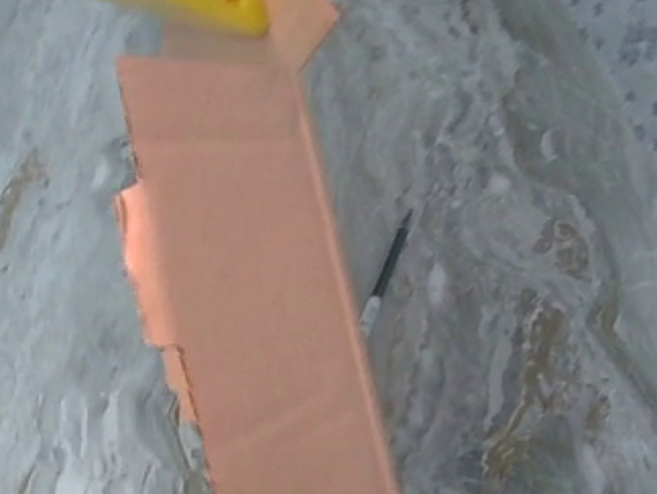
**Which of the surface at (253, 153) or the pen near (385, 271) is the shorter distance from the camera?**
The surface at (253, 153) is closest.

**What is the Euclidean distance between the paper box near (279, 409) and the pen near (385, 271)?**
roughly 41.0 centimeters

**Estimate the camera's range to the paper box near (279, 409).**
Its depth is about 11.3 centimeters.

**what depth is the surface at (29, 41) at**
The surface at (29, 41) sits about 52.5 centimeters away.

